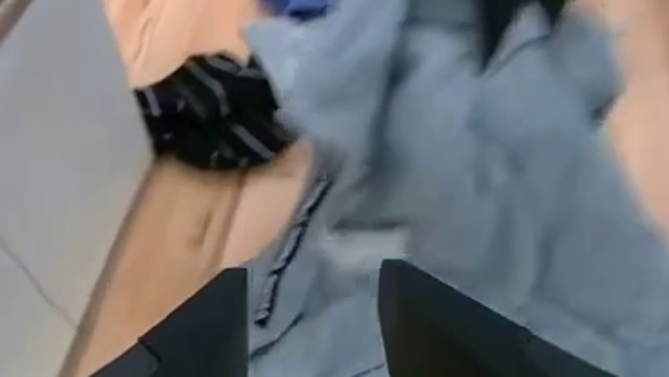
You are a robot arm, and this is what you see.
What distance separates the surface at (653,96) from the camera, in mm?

The depth is 493 millimetres.

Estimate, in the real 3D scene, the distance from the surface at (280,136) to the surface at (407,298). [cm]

Around 36.4 centimetres, point to point.

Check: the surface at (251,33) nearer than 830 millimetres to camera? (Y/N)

Y

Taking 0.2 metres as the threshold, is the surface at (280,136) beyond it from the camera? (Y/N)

Y

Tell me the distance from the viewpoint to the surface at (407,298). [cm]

It's roughly 9.2 centimetres from the lens.

